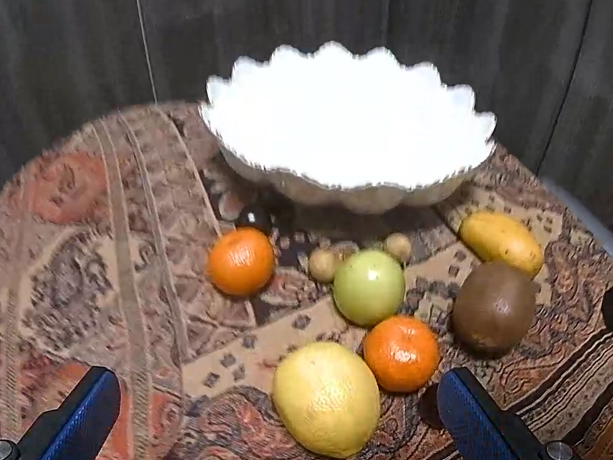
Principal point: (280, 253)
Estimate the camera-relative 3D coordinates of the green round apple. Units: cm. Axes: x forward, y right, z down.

(23.4, 5.6, 1.6)

